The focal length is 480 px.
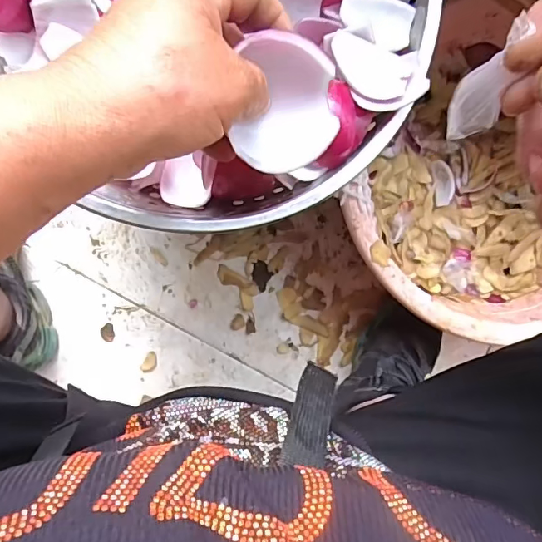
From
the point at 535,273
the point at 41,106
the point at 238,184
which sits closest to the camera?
the point at 41,106

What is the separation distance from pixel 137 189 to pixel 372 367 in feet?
1.233

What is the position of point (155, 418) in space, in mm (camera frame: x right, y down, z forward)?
(-71, 91, 295)

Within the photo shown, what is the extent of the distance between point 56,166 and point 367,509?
6.49 inches

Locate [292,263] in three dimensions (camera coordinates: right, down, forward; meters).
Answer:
(0.029, -0.011, 0.649)

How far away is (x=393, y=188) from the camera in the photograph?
1.849 feet

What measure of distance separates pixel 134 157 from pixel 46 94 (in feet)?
0.122

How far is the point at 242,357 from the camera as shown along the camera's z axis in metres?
0.643

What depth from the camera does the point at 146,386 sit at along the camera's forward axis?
2.040ft

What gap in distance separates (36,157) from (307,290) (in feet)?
1.662

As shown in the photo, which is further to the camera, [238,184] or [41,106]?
[238,184]

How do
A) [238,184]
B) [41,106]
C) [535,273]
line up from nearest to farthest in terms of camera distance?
[41,106]
[238,184]
[535,273]

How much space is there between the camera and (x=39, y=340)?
22.53 inches

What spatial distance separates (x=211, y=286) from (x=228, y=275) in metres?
0.026

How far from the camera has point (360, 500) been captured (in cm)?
17.2

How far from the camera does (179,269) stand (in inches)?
24.79

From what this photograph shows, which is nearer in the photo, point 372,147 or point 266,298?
point 372,147

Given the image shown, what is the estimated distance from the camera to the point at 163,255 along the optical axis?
2.051 ft

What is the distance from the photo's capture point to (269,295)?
2.120 ft

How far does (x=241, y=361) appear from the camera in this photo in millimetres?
643

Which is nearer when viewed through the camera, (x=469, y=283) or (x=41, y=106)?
(x=41, y=106)

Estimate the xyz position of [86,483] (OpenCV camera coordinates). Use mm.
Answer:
(-60, 69, 156)
